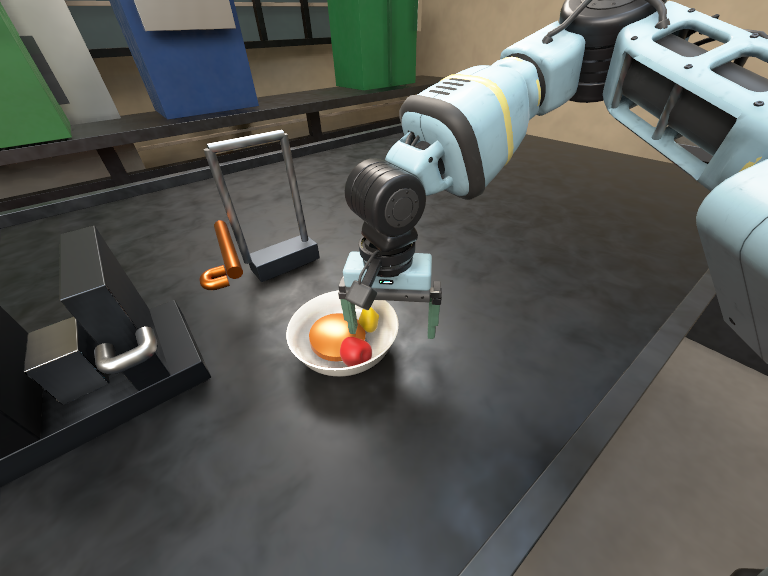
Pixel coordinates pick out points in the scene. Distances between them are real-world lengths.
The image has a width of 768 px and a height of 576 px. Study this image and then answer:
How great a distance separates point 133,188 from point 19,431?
92.9cm

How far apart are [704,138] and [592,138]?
294.7cm

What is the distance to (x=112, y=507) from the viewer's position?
358 mm

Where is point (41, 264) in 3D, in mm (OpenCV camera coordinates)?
(-796, -55, 754)

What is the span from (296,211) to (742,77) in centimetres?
62.6

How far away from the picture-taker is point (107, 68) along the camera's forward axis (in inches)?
93.76

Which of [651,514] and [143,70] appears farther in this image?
[143,70]

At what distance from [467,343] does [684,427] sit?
145.6cm

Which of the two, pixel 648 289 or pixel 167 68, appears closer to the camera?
pixel 648 289

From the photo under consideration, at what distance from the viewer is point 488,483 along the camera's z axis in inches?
14.41

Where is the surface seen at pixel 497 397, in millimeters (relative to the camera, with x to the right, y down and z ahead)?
(158, 152, 450)

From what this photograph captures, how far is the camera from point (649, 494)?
1.155m

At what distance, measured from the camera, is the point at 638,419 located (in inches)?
54.05

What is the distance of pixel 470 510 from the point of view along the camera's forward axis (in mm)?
346

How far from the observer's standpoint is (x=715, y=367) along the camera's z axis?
1564 millimetres

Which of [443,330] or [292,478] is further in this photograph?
[443,330]

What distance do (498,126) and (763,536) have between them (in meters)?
1.649

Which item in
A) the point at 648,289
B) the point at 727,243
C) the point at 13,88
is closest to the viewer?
the point at 727,243

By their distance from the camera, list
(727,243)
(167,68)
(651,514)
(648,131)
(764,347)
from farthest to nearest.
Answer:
(167,68) > (651,514) > (648,131) > (764,347) > (727,243)

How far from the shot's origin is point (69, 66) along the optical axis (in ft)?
5.844

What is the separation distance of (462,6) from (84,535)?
13.310ft

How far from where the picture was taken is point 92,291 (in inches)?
13.45

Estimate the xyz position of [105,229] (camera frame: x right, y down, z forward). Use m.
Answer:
(-0.758, -0.159, 0.883)
